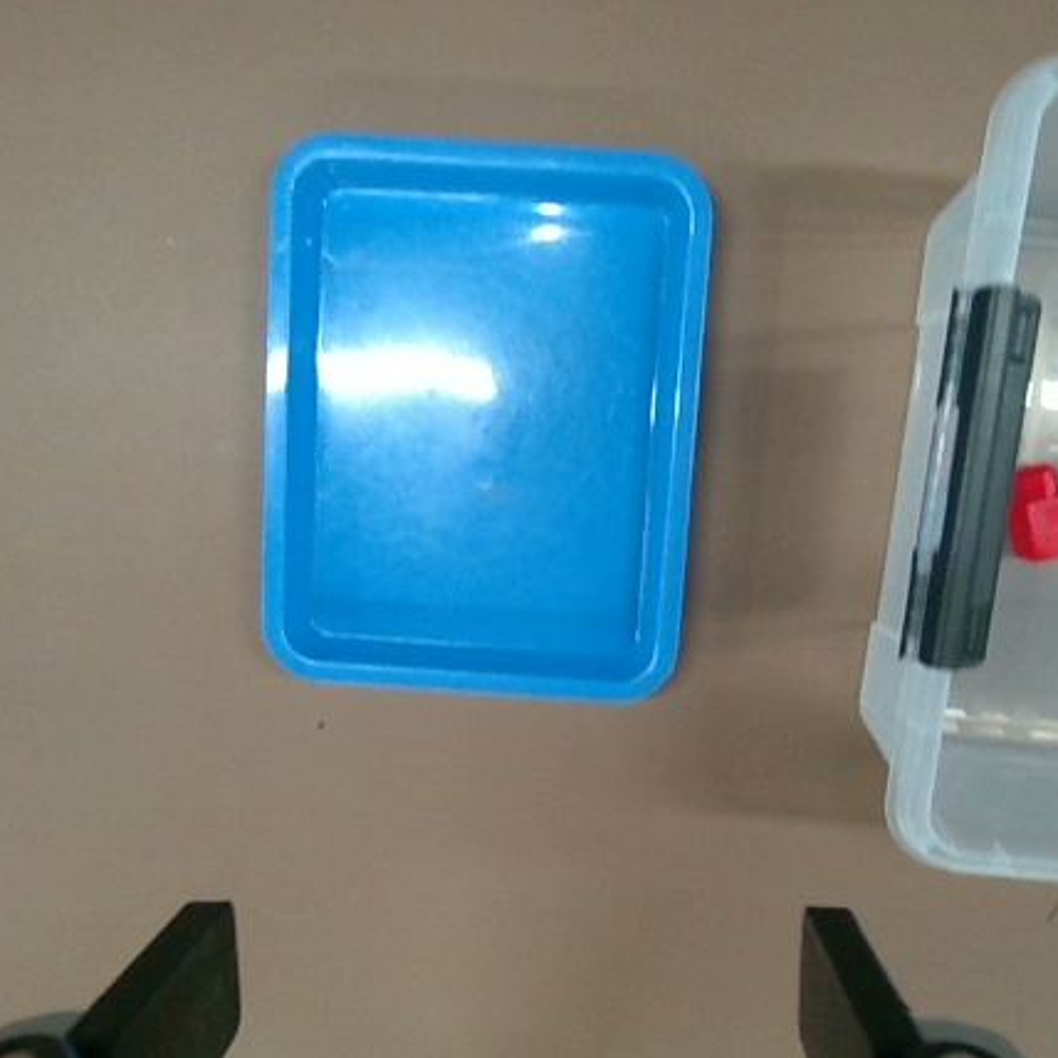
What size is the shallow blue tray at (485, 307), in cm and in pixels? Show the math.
Actual size ≈ 32.8 cm
Opposite edges: (460, 687), (496, 147)
Size in the image = √((496 − 460)² + (687 − 147)²) = 541 px
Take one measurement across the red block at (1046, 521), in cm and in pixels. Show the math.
Actual size ≈ 5.8 cm
Opposite edges: (1046, 465), (1046, 559)
Size in the image = 559 − 465 = 94 px
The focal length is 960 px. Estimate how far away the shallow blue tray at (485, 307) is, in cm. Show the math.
Distance from the camera = focal length × actual size ÷ size in the image = 960 × 32.8 ÷ 541 = 58.2 cm
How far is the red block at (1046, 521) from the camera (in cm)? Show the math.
Distance from the camera = focal length × actual size ÷ size in the image = 960 × 5.8 ÷ 94 = 59.2 cm
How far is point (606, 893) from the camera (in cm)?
66.3
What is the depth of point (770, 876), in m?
0.659
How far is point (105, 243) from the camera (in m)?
0.601
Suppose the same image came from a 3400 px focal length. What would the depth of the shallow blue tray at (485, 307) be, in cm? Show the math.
Distance from the camera = focal length × actual size ÷ size in the image = 3400 × 32.8 ÷ 541 = 206.1 cm
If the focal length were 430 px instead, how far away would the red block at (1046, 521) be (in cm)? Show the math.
Distance from the camera = focal length × actual size ÷ size in the image = 430 × 5.8 ÷ 94 = 26.5 cm
